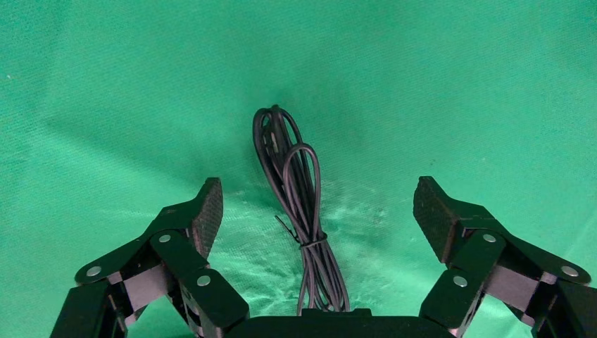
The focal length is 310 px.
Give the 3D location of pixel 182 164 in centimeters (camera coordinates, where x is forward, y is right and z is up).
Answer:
(14.6, -5.6, 0.4)

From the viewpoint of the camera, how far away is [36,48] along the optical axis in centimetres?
12.3

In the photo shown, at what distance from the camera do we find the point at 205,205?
0.12m

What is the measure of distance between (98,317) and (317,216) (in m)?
0.10

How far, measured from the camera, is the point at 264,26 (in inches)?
5.33

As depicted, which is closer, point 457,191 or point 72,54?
point 72,54

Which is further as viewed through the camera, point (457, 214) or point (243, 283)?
point (243, 283)

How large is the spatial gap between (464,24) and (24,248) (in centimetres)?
24.0

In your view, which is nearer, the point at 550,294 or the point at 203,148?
the point at 550,294

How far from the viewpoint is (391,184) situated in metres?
0.17

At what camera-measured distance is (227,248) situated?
16.2cm

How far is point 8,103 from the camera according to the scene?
0.13m

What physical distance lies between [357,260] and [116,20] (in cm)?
16.8

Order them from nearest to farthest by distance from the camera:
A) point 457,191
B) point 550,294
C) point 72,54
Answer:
point 550,294
point 72,54
point 457,191

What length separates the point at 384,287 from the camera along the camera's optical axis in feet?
0.63

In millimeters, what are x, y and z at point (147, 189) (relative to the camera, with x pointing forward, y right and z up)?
(147, -73, -8)

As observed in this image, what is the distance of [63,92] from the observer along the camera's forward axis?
0.13 m

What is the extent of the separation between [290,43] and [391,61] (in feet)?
0.16

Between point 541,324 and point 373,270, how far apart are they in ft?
0.33

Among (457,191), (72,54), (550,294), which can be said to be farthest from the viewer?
(457,191)

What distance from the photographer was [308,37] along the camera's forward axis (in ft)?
0.46

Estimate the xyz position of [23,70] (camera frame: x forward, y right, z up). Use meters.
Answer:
(0.124, -0.113, 0.041)

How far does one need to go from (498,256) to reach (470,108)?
0.327ft
